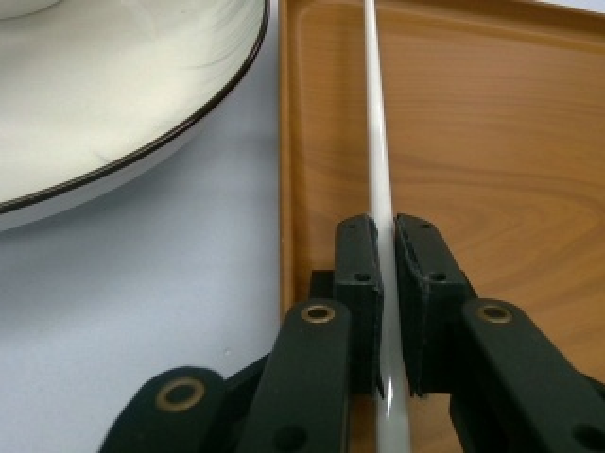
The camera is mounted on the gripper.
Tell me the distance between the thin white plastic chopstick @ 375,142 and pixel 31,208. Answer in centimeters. 9.3
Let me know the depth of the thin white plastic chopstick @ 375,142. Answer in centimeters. 13.2
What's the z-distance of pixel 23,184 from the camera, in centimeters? 10.7
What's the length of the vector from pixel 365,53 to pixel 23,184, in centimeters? 11.7
